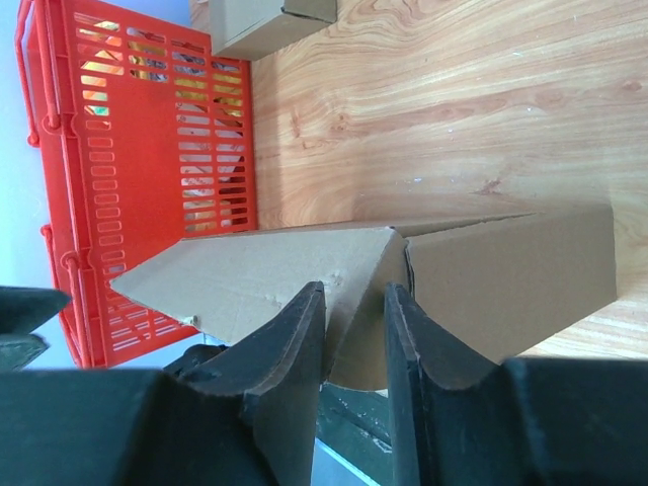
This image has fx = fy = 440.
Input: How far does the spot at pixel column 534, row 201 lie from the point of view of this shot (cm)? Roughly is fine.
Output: 30 cm.
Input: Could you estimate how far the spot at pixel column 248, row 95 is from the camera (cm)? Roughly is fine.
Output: 61 cm.
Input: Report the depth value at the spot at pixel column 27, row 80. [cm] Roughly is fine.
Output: 68 cm.
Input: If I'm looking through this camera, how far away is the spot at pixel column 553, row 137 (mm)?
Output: 278 mm.
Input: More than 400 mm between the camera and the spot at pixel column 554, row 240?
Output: No.
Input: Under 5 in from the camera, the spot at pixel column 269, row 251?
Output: No.
